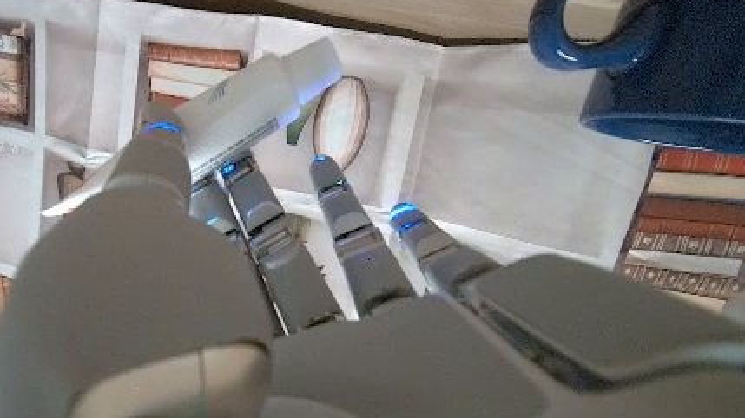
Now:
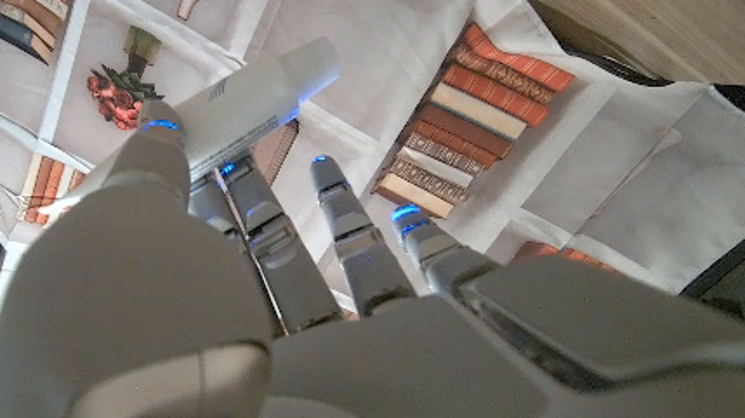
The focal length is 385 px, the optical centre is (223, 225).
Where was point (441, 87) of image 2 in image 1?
[656, 176]
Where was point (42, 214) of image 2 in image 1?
hidden
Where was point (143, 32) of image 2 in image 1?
[291, 216]
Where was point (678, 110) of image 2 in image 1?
out of view
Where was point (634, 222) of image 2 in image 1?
out of view
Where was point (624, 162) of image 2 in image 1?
out of view
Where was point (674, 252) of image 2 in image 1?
out of view
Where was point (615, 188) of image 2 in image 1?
out of view
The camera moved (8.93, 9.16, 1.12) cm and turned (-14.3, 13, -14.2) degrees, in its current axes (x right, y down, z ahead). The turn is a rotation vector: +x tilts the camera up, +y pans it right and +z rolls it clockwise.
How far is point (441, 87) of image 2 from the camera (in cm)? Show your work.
Match in image 1: (656, 176)
Lens distortion: small, but non-square pixels can throw off triangulation
Estimated depth ≈ 43.8 cm
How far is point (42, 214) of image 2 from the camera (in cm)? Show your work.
Match in image 1: hidden, so can't triangulate
Estimated depth ≈ 55.5 cm
